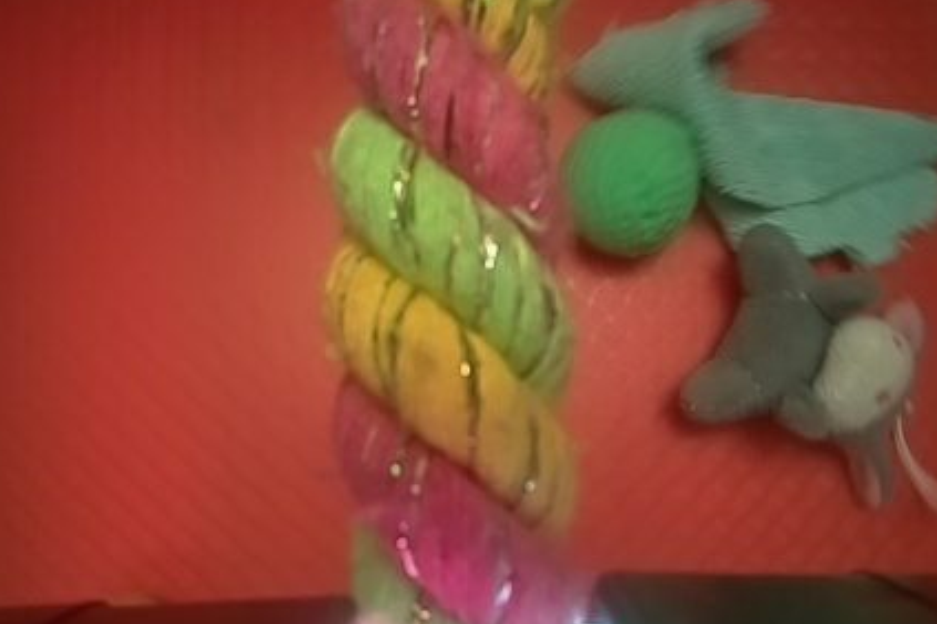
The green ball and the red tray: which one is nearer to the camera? the green ball
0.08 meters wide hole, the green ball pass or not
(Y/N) Y
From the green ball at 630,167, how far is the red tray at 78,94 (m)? 0.183 meters
